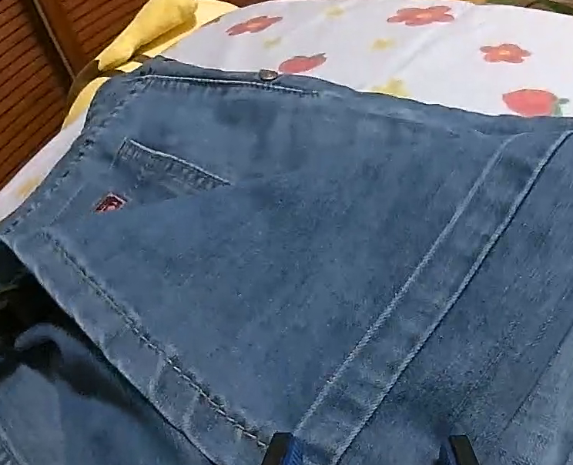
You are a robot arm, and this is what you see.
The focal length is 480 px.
Input: Estimate the camera's range to point 539,1. In mm, please. Number only.
Output: 1082
Input: Is point 137,0 nearer than 1800 mm to the camera or not? Answer yes or no.
Output: yes
Input: What depth does the camera see point 18,343 at, in mm? Number only.
Output: 194
Input: How far into the scene is point 38,62, counting from the camera, in mm? Number only.
Output: 762
Input: How far does the camera sit from point 54,77, in mm? Number only.
Output: 795
Input: Now find how far point 38,62 is from point 18,343. In mm, please. Number only.
Output: 750
